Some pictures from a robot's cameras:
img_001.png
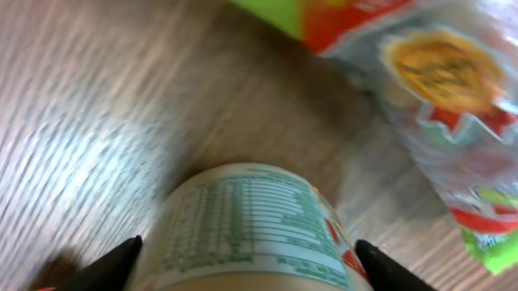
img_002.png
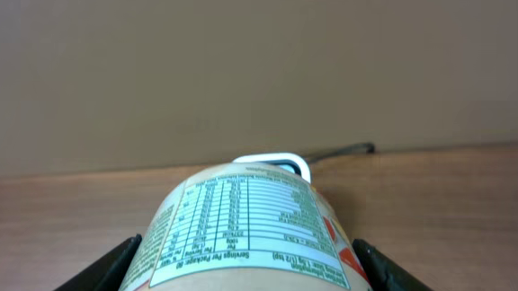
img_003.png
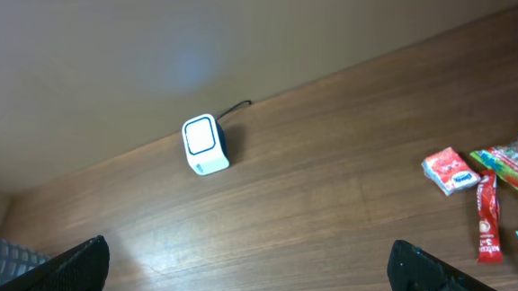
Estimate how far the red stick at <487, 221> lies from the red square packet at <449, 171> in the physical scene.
About 0.092 metres.
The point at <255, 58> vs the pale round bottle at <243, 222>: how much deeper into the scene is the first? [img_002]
The point at <255, 58> sits 0.220 metres further back.
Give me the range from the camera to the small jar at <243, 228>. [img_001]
It's 0.071 metres away.
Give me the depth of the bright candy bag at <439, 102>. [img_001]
Approximately 0.070 metres.
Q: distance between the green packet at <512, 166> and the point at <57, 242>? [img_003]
approx 1.045 metres
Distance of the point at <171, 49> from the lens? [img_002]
Maybe 0.289 metres.
